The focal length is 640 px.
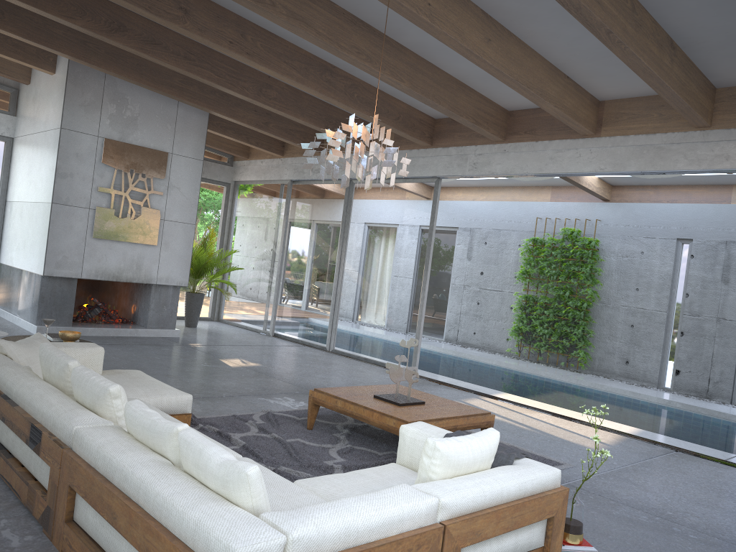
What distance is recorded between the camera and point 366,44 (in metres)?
6.13

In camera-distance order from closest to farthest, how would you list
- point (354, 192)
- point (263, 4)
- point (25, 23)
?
1. point (263, 4)
2. point (25, 23)
3. point (354, 192)

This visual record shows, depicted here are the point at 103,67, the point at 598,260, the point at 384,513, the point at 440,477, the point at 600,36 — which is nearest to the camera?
the point at 384,513

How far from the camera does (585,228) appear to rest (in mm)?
11411

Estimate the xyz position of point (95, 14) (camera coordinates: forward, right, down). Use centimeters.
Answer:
(663, -284, -273)

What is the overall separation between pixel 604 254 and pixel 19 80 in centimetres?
976

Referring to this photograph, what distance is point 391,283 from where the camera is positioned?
9.24 meters

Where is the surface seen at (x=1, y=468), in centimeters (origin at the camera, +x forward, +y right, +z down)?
(345, -199, 104)

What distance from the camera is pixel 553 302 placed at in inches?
459

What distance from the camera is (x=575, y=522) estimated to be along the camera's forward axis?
11.0ft

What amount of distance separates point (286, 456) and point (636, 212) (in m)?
8.62

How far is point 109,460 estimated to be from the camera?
2.54m

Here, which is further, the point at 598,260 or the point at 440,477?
the point at 598,260

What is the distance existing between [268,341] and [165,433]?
25.9 feet

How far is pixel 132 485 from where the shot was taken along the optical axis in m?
2.37

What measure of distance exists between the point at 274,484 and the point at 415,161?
6.52 meters

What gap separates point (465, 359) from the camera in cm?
1182

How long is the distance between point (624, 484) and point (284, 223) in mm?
7523

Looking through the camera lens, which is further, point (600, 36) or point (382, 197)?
point (382, 197)

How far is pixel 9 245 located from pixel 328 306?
4.80 meters

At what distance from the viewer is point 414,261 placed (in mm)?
8951

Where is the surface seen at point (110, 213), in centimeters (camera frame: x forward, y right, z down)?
(867, -351, -86)

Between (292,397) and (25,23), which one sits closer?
(292,397)
